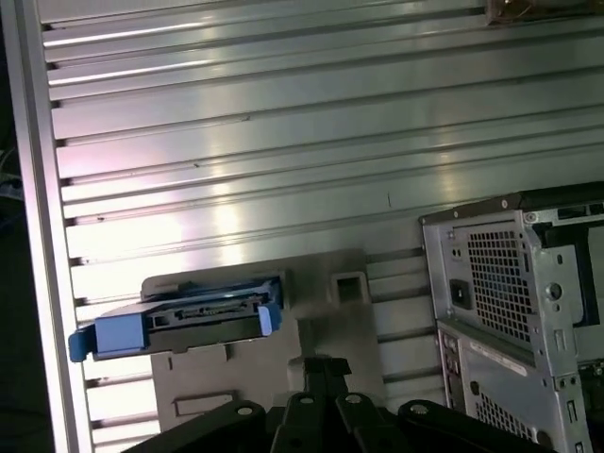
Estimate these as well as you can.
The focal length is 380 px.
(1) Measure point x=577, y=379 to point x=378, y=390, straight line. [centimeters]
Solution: 19.0
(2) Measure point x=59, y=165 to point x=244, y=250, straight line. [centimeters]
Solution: 20.3
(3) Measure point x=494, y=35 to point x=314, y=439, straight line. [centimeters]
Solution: 43.7
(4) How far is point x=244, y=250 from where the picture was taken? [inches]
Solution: 14.5
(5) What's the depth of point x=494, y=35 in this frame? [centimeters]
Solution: 38.4
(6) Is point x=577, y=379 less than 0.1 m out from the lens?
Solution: No
